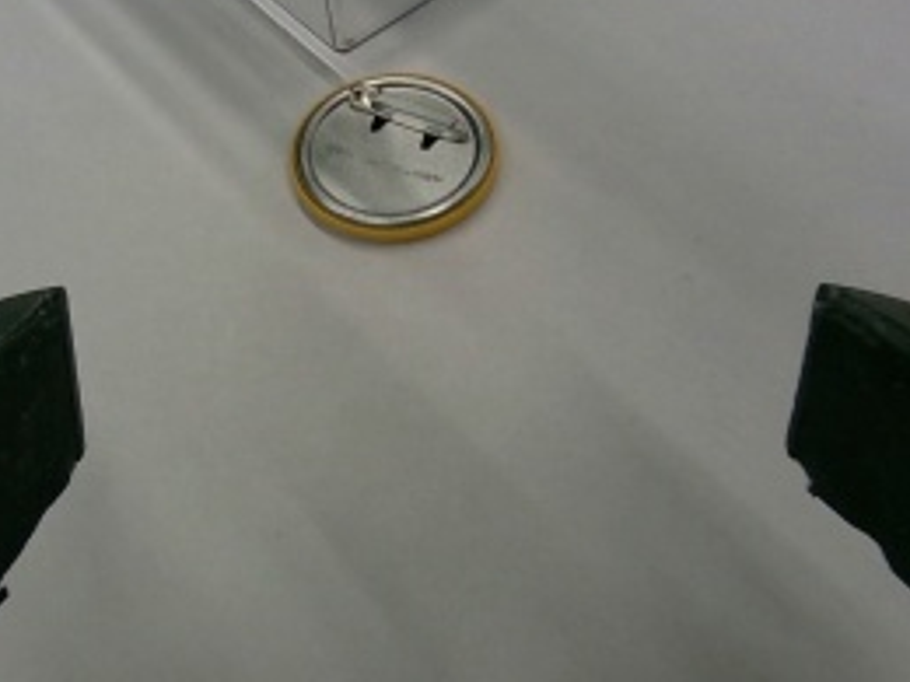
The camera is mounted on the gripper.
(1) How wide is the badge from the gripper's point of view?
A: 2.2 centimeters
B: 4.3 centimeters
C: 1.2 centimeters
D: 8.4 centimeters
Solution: B: 4.3 centimeters
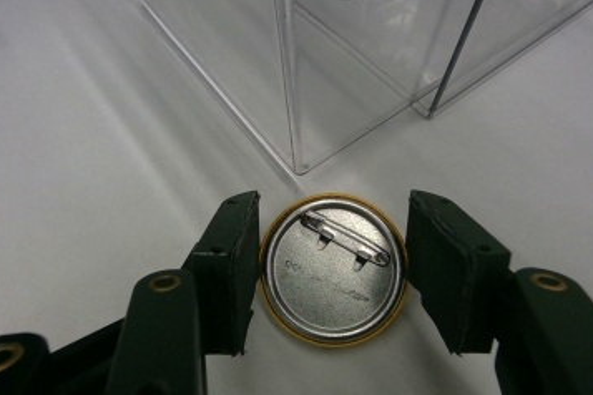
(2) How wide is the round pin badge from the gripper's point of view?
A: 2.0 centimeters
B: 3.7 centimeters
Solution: B: 3.7 centimeters
